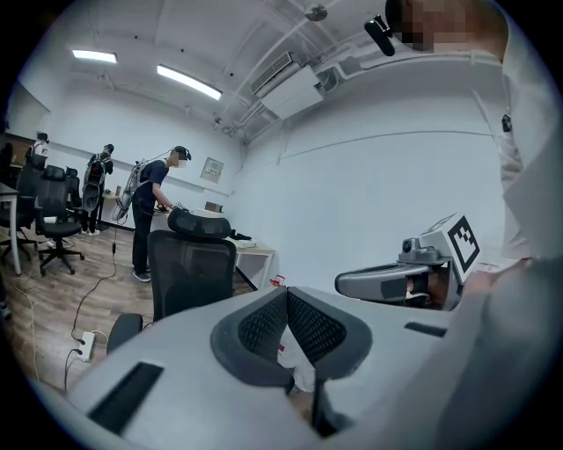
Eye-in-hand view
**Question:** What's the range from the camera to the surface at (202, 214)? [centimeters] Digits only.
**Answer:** 125.2

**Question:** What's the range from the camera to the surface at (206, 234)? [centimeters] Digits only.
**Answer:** 68.4

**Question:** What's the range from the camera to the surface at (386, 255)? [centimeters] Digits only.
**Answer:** 82.2

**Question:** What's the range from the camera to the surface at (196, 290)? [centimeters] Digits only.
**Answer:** 57.8

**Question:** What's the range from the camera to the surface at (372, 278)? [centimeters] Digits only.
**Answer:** 11.6

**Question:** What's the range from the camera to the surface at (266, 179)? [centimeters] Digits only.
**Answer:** 218.9

